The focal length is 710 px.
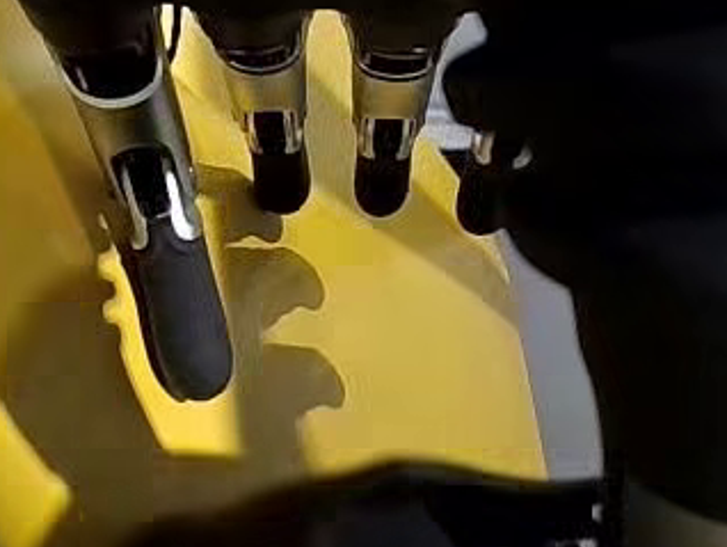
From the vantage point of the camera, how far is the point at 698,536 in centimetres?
6.6

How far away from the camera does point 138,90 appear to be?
111 millimetres

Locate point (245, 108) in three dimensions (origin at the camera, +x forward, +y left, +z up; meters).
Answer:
(0.171, 0.027, 0.037)

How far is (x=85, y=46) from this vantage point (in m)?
0.100

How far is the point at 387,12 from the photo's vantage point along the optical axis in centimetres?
8.5

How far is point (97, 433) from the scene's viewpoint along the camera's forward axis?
12.2cm

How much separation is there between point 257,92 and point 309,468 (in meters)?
0.091

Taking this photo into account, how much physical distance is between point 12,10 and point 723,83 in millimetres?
127

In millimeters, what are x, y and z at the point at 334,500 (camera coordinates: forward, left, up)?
(174, 7, -57)

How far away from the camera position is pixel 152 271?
0.412 feet

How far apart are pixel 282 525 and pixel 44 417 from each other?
59 mm

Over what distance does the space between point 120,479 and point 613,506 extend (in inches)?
3.37

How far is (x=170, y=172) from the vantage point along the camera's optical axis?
0.397 ft

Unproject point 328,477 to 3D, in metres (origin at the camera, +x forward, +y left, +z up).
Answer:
(0.182, 0.009, -0.053)

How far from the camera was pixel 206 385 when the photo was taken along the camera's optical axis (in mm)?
138

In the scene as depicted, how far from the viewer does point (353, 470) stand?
0.196 m
